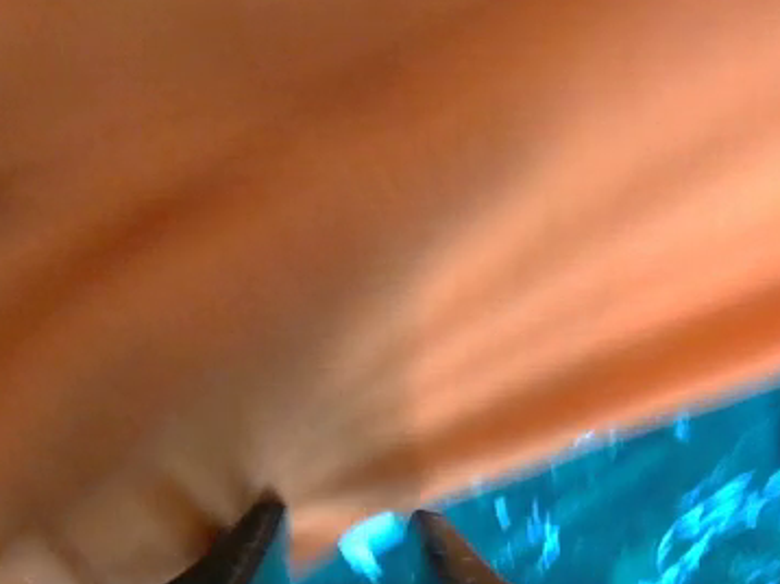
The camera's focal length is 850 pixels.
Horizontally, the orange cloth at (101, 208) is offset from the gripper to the left.
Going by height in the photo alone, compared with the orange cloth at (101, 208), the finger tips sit lower.
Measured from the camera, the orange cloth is 3.9 inches away.
